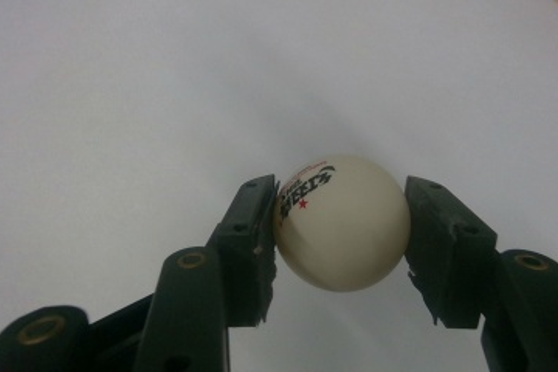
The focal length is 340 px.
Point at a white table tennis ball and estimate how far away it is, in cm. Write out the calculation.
Location: (320, 213)
Edge pixels: (275, 223), (409, 223)
Size in the image = 409 - 275 = 134 px
Real size ~ 3.6 cm
Distance from the camera = focal length * real size / size in the image = 340 * 3.6 / 134 = 9.1 cm
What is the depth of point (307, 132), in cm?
21.6
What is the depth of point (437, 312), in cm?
7.8
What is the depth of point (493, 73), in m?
0.242
